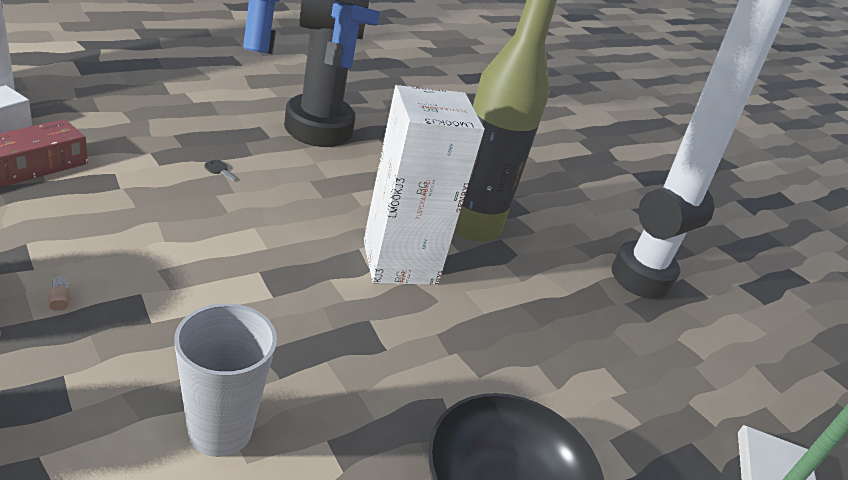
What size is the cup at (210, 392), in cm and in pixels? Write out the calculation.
Real size ~ 11.5 cm
Edge pixels: (195, 448), (235, 304)
Apparent size = sqrt((235 - 195)**2 + (448 - 304)**2) = 149 px
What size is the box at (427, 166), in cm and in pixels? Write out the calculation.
Real size ~ 20.3 cm
Edge pixels: (403, 283), (443, 90)
Apparent size = sqrt((443 - 403)**2 + (283 - 90)**2) = 197 px
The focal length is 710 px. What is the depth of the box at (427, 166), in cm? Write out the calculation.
Distance from the camera = focal length * real size / apparent size = 710 * 20.3 / 197 = 73.2 cm
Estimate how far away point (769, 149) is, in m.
1.25
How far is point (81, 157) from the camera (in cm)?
78.3
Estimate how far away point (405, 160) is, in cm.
64.8
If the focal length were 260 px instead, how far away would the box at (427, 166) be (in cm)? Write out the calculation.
Distance from the camera = focal length * real size / apparent size = 260 * 20.3 / 197 = 26.8 cm
